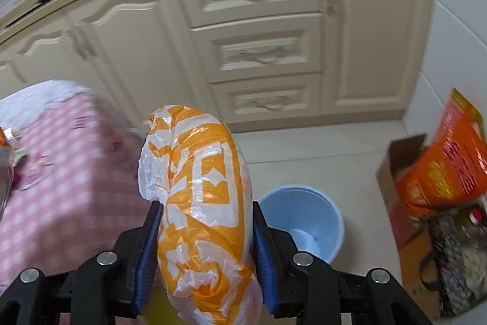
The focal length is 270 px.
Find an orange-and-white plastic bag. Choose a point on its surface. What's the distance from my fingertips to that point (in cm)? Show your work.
Where the fingertips would meet: at (208, 215), depth ≈ 12.9 cm
Orange-and-white plastic bag: at (193, 167), depth ≈ 11.0 cm
Ahead = object depth - fingertip depth = 11.0 - 12.9 = -1.9 cm
Right of the fingertips ≈ -0.6 cm
Down from the fingertips ≈ -2.6 cm
Distance = √(ahead² + right² + down²) = √((-1.9)² + (-0.6)² + (-2.6)²) = 3.3 cm
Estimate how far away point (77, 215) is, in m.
0.210
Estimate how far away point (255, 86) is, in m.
0.933
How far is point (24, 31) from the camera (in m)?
0.793
